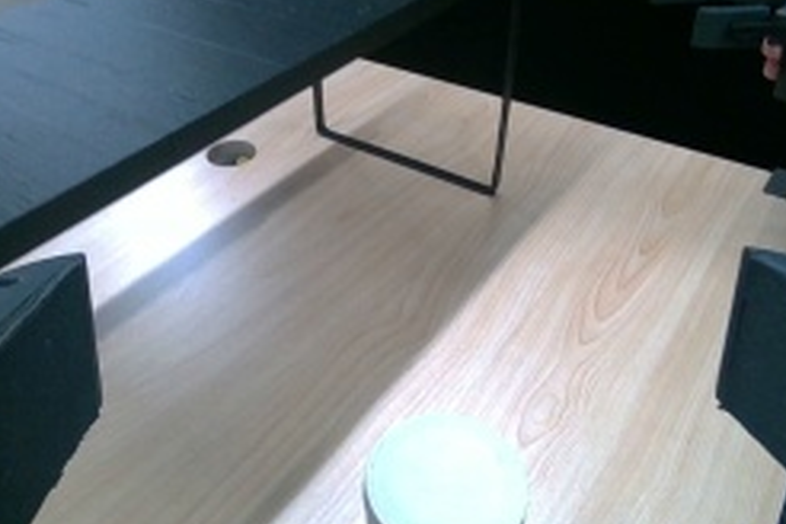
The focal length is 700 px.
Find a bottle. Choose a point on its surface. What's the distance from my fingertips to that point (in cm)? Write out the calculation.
Where the fingertips would meet: at (395, 283), depth: about 11.4 cm
Bottle: at (445, 477), depth: about 23.3 cm
Forward = object depth - fingertip depth = 23.3 - 11.4 = 11.9 cm
Right of the fingertips: about 2.7 cm
Down from the fingertips: about 7.3 cm
Distance = sqrt(forward^2 + right^2 + down^2) = sqrt(11.9^2 + 2.7^2 + 7.3^2) = 14.2 cm
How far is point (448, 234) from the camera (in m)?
0.546
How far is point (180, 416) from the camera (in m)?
0.414
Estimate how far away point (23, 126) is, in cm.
27.4
